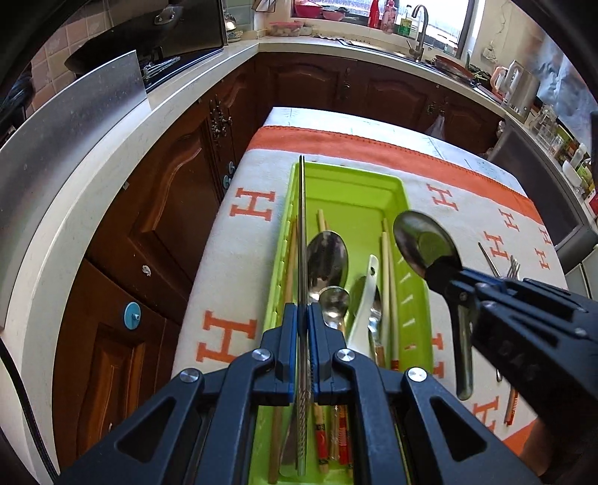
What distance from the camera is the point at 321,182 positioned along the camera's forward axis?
23.8 cm

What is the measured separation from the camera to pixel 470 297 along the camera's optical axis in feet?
0.30

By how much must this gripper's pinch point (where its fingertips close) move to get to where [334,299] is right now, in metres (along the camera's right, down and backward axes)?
(0.028, 0.001, -0.043)

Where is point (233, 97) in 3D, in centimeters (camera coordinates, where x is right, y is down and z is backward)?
(-17.5, -42.2, -50.2)

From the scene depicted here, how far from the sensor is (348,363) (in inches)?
2.91

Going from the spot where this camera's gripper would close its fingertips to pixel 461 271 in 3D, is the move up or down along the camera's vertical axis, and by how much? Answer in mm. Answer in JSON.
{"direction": "up", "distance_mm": 24}

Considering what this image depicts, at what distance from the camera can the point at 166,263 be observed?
13.07 inches

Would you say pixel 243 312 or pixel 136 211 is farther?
pixel 136 211

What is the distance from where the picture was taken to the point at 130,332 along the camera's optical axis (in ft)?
0.75

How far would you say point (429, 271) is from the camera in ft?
0.44

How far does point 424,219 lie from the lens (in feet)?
0.41

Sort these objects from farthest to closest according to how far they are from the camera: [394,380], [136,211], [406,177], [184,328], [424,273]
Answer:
[406,177], [136,211], [184,328], [424,273], [394,380]

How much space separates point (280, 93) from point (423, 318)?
0.88 metres

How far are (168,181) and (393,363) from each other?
379 millimetres

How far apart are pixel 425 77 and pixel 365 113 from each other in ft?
0.99

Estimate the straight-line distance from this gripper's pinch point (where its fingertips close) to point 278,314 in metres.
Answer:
0.03

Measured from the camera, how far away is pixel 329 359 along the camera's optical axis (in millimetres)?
78

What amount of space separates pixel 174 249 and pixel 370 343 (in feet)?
1.11

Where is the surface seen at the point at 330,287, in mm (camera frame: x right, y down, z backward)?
(25, 27, -176)

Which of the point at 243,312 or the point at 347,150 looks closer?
the point at 243,312

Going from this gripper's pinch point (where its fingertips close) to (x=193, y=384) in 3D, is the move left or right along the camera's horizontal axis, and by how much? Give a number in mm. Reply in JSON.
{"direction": "left", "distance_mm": 33}

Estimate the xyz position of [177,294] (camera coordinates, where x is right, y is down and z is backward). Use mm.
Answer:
(-216, 74, -369)

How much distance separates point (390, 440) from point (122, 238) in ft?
0.97

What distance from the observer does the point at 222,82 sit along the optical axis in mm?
401

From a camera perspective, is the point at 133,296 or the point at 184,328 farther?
the point at 133,296

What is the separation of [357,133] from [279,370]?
40.0cm

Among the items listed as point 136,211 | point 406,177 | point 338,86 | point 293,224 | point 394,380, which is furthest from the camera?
point 338,86
